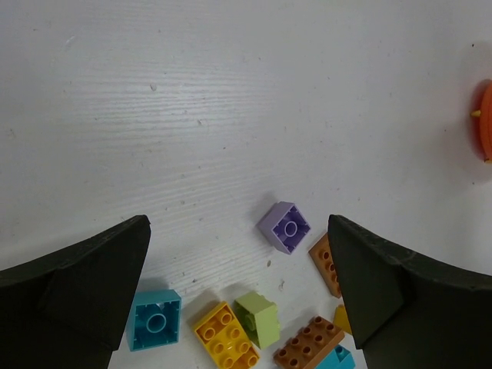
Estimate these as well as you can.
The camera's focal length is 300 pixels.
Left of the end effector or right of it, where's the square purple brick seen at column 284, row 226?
right
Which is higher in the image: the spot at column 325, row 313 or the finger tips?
the finger tips
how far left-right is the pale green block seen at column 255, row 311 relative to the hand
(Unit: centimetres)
right: 1.1
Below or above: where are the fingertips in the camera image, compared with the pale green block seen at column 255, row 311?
above
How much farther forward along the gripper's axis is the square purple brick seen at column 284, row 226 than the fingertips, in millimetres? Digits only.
51
